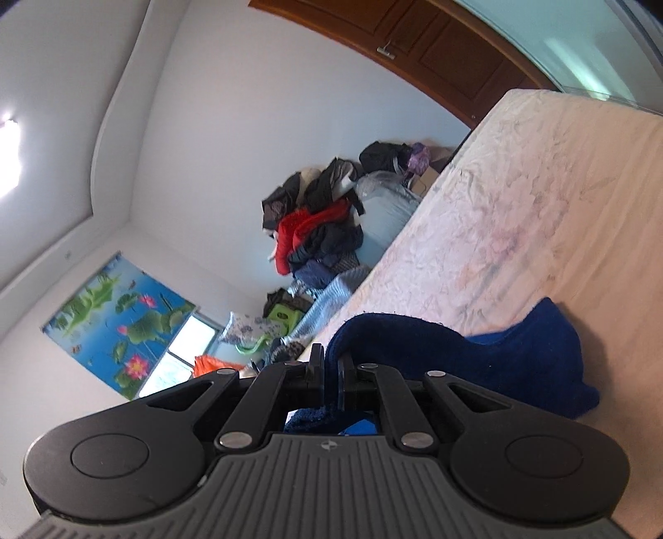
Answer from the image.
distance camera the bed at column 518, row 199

0.35 metres

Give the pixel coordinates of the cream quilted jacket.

no cream quilted jacket visible

